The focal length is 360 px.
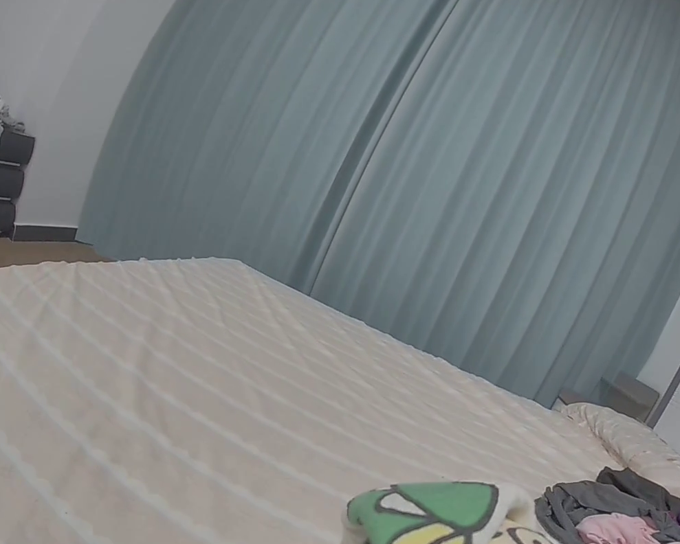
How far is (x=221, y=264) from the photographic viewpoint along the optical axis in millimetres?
1366

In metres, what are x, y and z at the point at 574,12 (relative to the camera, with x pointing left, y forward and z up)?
(-1.112, 1.401, 1.430)

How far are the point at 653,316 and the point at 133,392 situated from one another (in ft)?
6.763

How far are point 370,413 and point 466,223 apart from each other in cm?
114.3

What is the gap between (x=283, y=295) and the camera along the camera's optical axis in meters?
1.287

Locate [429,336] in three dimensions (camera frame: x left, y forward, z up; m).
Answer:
(-0.410, 1.605, -0.300)

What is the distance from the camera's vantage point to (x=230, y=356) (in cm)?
69.1

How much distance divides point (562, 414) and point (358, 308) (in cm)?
102.6

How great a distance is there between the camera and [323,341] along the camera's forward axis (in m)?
0.990

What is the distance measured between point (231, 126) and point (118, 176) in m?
0.793

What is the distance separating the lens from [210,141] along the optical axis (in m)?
1.861

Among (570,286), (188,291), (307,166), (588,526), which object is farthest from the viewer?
(307,166)

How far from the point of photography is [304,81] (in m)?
1.731

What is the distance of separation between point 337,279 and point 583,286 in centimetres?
117.9

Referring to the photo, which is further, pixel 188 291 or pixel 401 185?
pixel 401 185

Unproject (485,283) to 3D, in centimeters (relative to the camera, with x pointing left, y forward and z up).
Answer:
(-66.0, 154.0, -4.2)

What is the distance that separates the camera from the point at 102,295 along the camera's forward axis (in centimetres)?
70.6

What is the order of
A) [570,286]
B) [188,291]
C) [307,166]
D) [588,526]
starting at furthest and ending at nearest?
[307,166] > [570,286] > [188,291] > [588,526]

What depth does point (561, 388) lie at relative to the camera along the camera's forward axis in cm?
150.0

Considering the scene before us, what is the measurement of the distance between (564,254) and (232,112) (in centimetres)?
179.9

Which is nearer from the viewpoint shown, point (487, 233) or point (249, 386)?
point (249, 386)

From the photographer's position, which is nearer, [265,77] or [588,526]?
[588,526]

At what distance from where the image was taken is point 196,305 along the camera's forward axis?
0.871 metres
